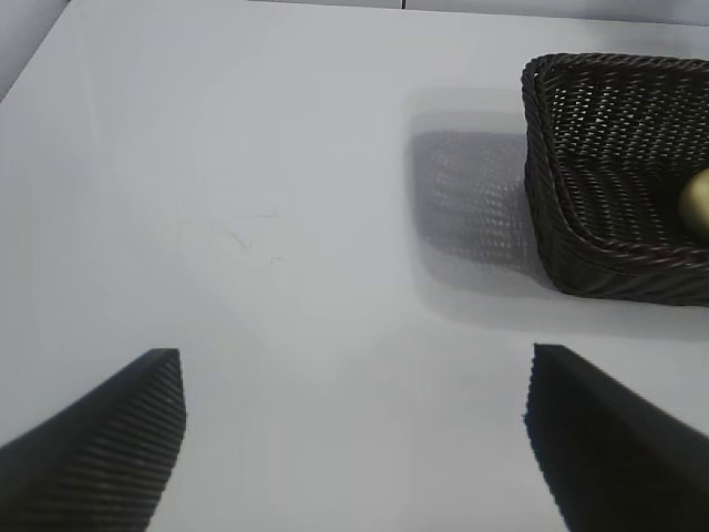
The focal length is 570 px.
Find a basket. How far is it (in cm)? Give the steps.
Pixel: (618, 122)
Endpoints: (615, 54), (615, 298)
Size in pixels = 298 - 54 = 244 px
True size ≈ 19.2 cm
Distance from the camera = focal length · true size / size in pixels = 570 · 19.2 / 244 = 44.9 cm
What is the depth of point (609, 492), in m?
0.099
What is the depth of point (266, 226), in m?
0.455
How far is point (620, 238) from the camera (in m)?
0.455
